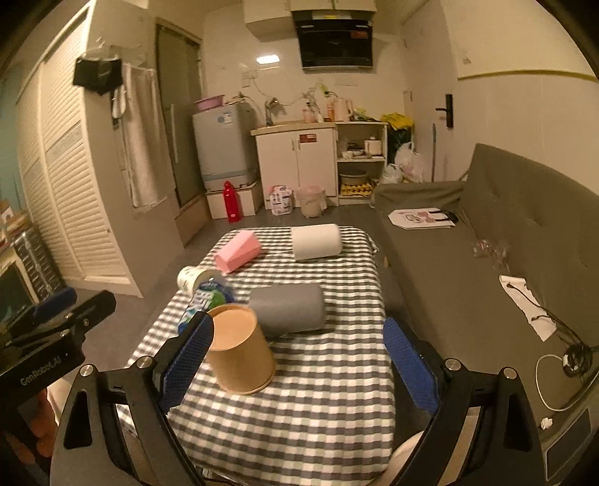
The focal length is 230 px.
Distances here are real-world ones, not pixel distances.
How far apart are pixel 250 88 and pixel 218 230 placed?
1539 millimetres

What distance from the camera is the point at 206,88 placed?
193.5cm

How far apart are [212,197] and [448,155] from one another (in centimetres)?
204.9

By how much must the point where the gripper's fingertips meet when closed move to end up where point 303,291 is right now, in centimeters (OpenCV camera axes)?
(0.4, 1.8, 17.9)

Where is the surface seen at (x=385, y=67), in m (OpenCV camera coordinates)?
(0.878, -1.898, 1.693)

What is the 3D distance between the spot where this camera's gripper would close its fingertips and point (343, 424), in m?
0.174

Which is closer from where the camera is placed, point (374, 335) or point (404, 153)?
point (374, 335)

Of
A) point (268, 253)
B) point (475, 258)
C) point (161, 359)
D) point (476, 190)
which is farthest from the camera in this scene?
point (476, 190)

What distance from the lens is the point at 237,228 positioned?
1932mm

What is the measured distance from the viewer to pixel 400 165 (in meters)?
1.886

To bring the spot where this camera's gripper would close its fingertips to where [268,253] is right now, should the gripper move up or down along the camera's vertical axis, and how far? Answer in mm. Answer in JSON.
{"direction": "up", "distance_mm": 31}

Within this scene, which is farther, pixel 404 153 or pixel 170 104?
pixel 404 153

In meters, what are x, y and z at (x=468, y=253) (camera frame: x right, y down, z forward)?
(0.698, 0.011, 0.771)

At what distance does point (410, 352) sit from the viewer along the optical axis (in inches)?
3.11

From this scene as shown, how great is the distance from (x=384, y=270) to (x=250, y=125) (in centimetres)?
179.2

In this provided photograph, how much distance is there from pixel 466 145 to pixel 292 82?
1.758 metres

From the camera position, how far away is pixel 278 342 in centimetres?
31.4

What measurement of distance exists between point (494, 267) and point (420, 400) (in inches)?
37.32

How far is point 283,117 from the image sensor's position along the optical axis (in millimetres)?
2103

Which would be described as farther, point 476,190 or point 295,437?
point 476,190

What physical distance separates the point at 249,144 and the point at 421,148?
62.48 inches

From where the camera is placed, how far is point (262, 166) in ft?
6.624

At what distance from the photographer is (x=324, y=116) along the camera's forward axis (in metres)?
1.917

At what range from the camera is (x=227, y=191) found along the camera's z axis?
1.935 m

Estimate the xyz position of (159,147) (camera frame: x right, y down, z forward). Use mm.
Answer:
(-966, -716, 1257)

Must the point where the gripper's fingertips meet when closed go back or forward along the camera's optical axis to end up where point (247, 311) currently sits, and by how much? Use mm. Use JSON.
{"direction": "forward", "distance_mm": 131}

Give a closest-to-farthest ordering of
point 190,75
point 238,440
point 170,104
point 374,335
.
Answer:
1. point 238,440
2. point 374,335
3. point 170,104
4. point 190,75
